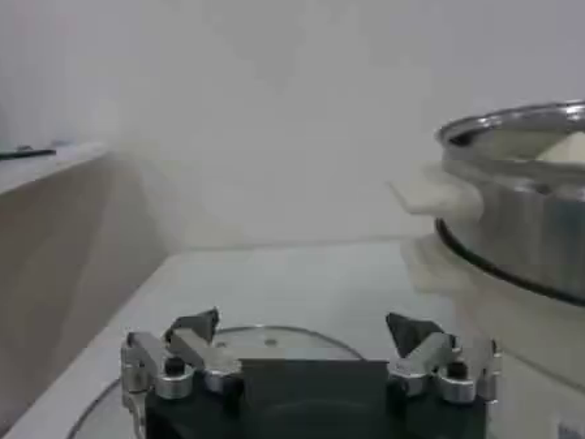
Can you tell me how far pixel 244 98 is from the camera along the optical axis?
0.672 meters

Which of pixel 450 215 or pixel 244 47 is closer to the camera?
pixel 450 215

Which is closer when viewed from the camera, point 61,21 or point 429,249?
point 429,249

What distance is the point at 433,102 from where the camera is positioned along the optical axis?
635mm

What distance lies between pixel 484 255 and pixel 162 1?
0.602 meters

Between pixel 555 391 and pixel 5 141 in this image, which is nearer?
pixel 555 391

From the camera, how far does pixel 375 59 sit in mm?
626

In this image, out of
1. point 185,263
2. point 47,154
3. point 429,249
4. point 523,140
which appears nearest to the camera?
point 429,249

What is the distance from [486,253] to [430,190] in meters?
0.051

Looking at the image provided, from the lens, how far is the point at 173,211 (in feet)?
2.472

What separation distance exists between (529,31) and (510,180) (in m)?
0.470

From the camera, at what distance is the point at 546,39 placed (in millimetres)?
584

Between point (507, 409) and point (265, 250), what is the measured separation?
1.572 feet

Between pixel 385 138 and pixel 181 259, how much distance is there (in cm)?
39.1

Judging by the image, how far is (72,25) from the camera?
2.188 ft

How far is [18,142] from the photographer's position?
74.0 cm

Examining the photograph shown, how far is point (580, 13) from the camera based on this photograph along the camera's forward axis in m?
0.568

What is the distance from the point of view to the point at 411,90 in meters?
0.634

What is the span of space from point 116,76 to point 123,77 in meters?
0.011

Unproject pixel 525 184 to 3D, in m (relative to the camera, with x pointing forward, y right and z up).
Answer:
(0.226, 0.122, 0.018)

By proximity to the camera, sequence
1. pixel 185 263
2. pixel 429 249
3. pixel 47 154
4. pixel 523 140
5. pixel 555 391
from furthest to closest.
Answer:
pixel 185 263, pixel 47 154, pixel 523 140, pixel 429 249, pixel 555 391

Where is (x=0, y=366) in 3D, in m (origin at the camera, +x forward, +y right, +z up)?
(0.921, -0.637, -0.322)

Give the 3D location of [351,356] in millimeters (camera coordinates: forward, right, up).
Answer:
(439, 59, -139)
